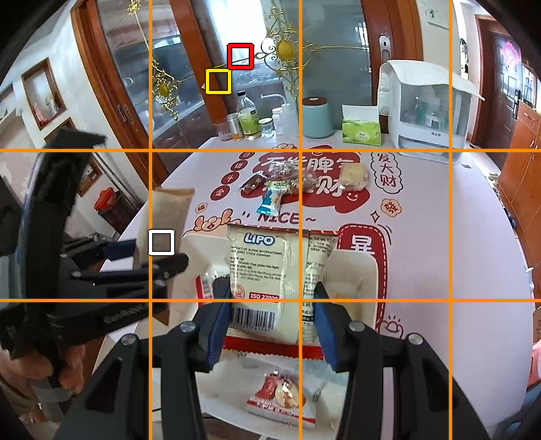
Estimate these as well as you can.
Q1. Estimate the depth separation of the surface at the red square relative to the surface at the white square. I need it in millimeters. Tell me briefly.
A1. Something like 395 millimetres.

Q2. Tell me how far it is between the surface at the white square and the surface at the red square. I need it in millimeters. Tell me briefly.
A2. Best guess: 777 millimetres.

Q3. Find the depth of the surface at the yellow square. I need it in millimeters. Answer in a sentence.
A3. The camera is 660 millimetres from the surface at the yellow square.

